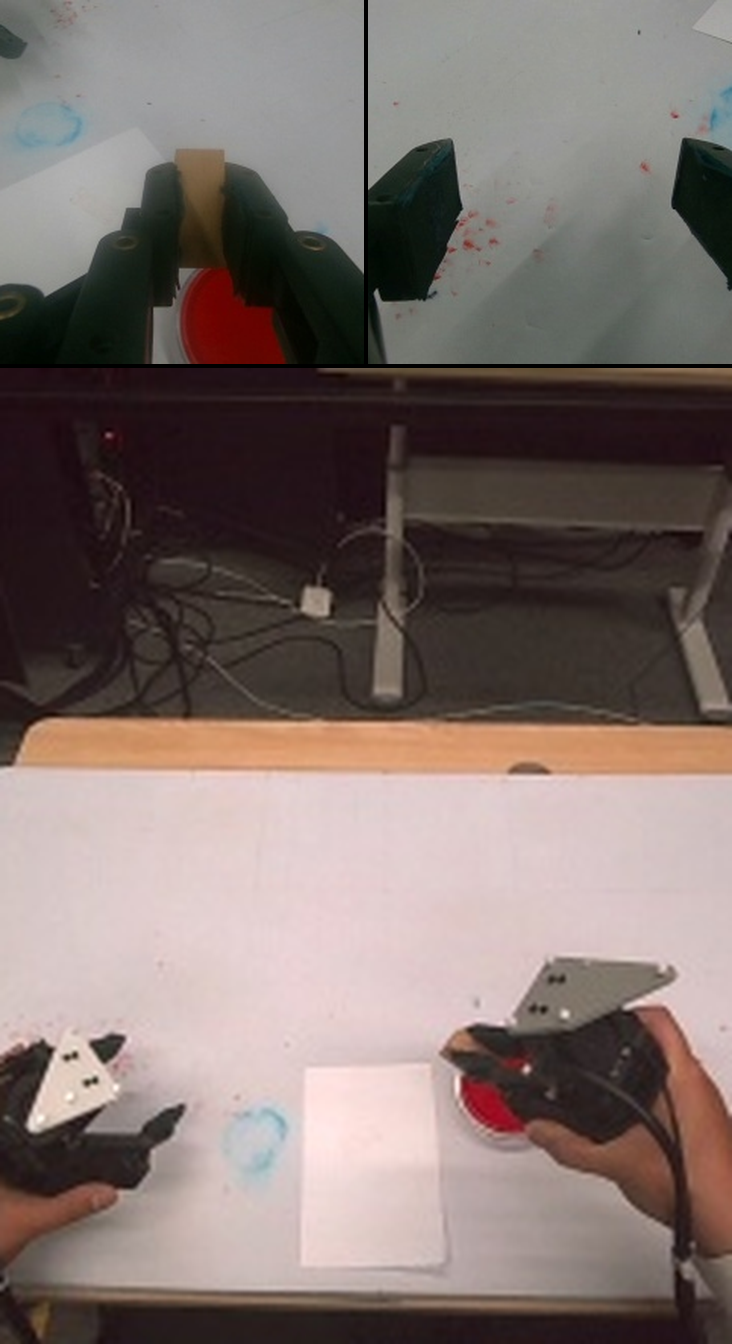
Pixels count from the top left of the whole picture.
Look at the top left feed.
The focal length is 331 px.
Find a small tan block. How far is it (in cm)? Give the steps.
Location: (199, 199)
Opposite edges: (199, 149), (201, 267)
Apparent span = sqrt((201 - 199)^2 + (267 - 149)^2) = 118 px
Real span ≈ 3.5 cm
Distance = focal length * real span / apparent span = 331 * 3.5 / 118 = 9.8 cm
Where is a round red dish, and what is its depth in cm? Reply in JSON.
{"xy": [226, 319], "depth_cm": 17.5}
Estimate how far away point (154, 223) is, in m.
0.077
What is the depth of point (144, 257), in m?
0.068
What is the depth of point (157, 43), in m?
0.308
